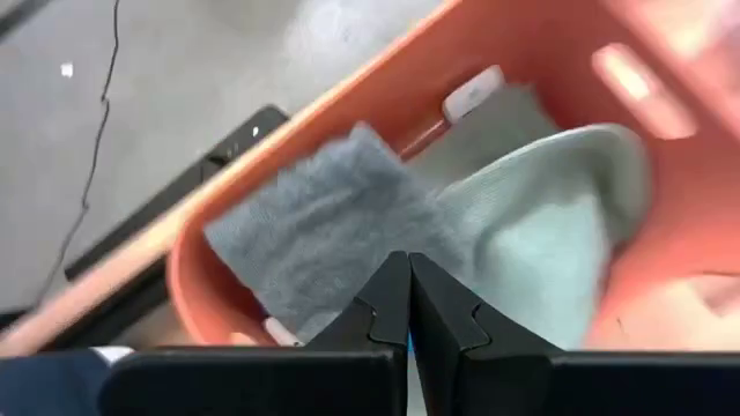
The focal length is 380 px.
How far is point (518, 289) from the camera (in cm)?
14.2
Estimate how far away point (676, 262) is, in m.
0.14
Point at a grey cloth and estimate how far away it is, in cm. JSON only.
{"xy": [304, 240], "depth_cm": 13.7}
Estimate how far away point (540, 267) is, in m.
0.14
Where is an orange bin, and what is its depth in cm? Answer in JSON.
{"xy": [553, 41], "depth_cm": 15.9}
